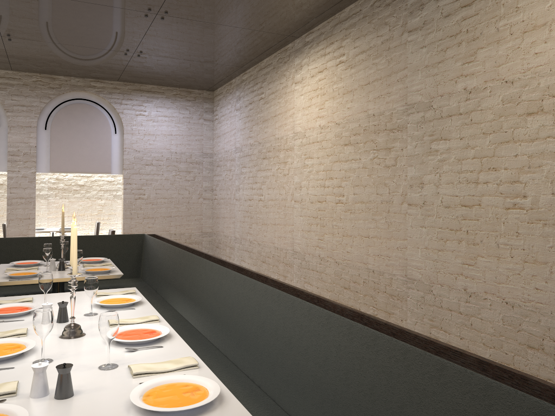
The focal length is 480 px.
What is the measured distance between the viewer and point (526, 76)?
3713 millimetres

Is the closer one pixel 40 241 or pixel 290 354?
pixel 290 354

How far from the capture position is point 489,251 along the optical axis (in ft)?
13.1

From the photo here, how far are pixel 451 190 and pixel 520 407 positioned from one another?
11.0ft

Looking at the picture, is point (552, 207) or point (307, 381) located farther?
point (552, 207)

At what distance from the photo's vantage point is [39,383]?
69.3 inches

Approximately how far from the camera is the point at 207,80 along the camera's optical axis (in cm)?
983

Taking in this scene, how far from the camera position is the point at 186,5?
594 cm

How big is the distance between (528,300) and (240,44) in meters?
5.50

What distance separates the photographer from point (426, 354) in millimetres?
1546

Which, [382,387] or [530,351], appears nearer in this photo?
[382,387]

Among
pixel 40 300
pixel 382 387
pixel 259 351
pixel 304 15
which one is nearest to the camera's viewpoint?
pixel 382 387

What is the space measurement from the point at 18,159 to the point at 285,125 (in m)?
5.38

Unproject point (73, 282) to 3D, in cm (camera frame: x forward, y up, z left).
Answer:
(238, -47, 101)

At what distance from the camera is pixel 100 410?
1.66 metres

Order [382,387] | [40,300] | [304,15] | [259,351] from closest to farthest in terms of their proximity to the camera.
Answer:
[382,387] < [259,351] < [40,300] < [304,15]

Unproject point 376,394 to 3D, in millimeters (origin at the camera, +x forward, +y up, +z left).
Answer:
(1755, -756, -362)

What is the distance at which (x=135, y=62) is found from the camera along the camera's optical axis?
8.50m

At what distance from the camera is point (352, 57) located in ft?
19.3

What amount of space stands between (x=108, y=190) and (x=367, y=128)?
7.64 metres

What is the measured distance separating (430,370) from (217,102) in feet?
31.5

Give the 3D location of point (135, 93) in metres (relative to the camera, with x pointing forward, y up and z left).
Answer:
(10.15, 2.00, 2.99)

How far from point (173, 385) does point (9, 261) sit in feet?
15.1
